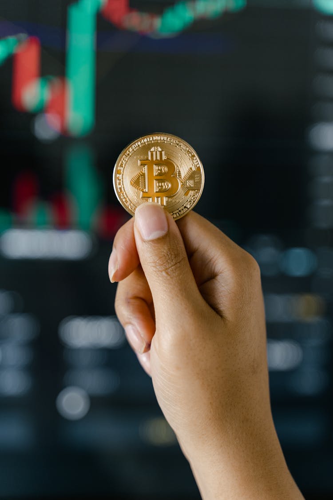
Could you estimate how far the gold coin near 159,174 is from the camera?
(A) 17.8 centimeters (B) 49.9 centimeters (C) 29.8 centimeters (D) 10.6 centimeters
C

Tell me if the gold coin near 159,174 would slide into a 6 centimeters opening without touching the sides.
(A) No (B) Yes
B

